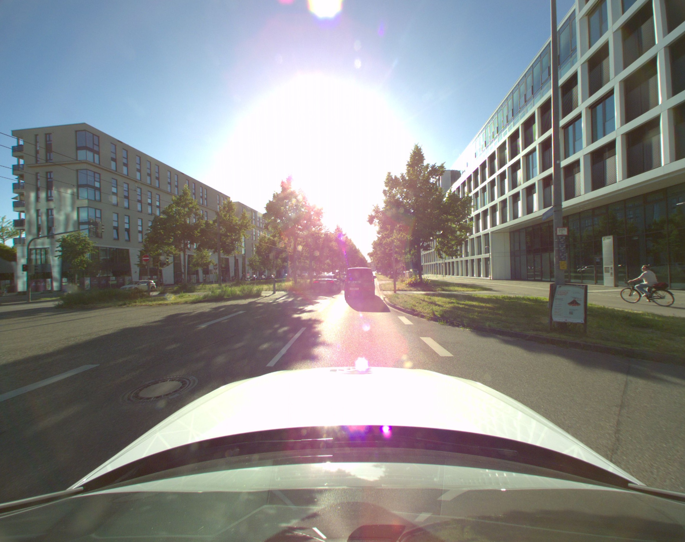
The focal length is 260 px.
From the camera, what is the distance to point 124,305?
12.8 metres

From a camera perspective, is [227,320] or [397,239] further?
[397,239]

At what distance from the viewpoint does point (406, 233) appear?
66.1ft

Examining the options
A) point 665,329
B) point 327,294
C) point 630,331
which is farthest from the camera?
point 327,294

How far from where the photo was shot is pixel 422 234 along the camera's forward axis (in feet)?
62.8

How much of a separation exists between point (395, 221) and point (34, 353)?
60.3 feet

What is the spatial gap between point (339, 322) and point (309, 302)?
17.5ft

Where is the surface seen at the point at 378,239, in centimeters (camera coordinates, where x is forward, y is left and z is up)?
(6203, -765, 709)

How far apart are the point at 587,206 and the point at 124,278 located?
2495 inches

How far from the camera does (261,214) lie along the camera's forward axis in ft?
72.2

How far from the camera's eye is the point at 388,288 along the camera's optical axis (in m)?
20.7

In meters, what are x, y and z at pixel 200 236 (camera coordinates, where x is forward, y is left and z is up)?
(27.04, 15.45, 3.40)

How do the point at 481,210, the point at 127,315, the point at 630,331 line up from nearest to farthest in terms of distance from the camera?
the point at 630,331 → the point at 127,315 → the point at 481,210

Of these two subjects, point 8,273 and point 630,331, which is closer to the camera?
point 630,331

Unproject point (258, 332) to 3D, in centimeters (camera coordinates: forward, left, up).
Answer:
(661, 230, -161)

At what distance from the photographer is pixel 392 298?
13.2 meters

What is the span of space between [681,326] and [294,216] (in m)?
20.5

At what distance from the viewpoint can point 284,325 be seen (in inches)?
292

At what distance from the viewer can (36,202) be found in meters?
40.0

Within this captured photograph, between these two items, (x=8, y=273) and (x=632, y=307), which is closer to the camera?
(x=632, y=307)

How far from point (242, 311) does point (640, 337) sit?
37.2ft

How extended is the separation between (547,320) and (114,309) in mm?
16656

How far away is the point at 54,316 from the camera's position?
391 inches
